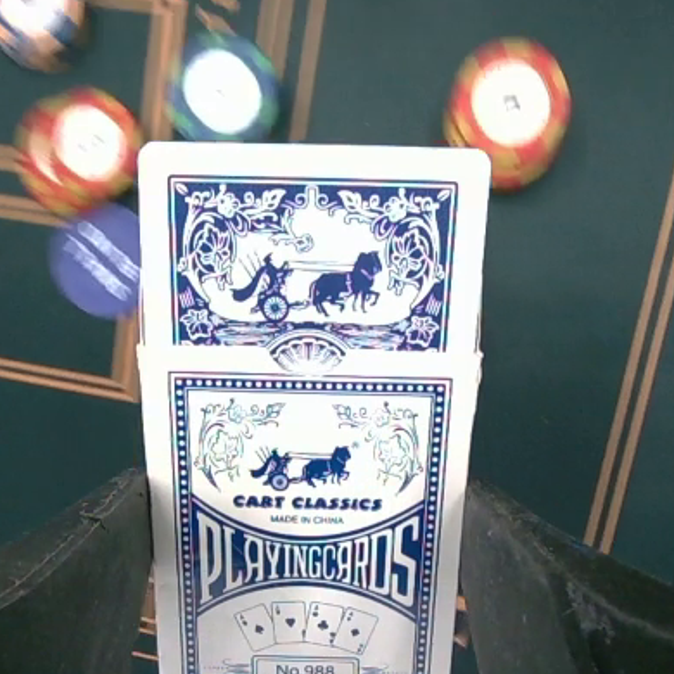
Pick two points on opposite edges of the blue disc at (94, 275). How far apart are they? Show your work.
Actual size ≈ 4.5 cm
Endpoints: (94, 209), (94, 315)
Apparent size = 315 − 209 = 106 px
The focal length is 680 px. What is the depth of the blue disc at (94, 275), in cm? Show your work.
Depth = focal length × actual size ÷ apparent size = 680 × 4.5 ÷ 106 = 28.9 cm
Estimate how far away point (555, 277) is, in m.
0.273
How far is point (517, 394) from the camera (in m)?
0.283
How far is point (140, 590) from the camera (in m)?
0.100
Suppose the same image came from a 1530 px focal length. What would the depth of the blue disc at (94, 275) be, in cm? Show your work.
Depth = focal length × actual size ÷ apparent size = 1530 × 4.5 ÷ 106 = 65.0 cm
